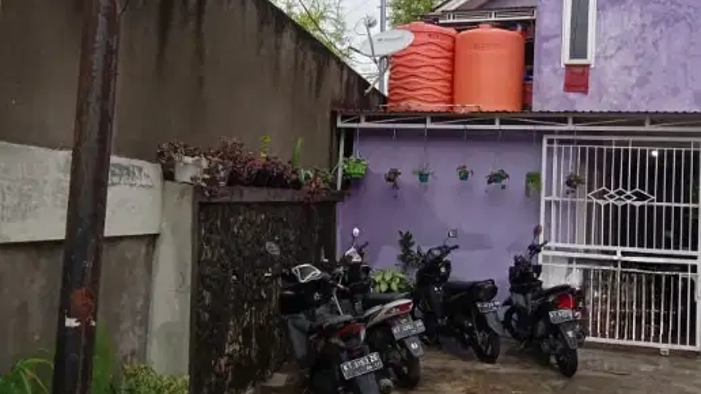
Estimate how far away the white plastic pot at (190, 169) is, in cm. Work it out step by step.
Edge pixels: (174, 167), (207, 167)
Actual size ≈ 21.9 cm
Size in pixels = 207 - 174 = 33 px
Focal length ≈ 790 px
Distance from the camera = focal length · actual size / size in pixels = 790 · 21.9 / 33 = 524.3 cm
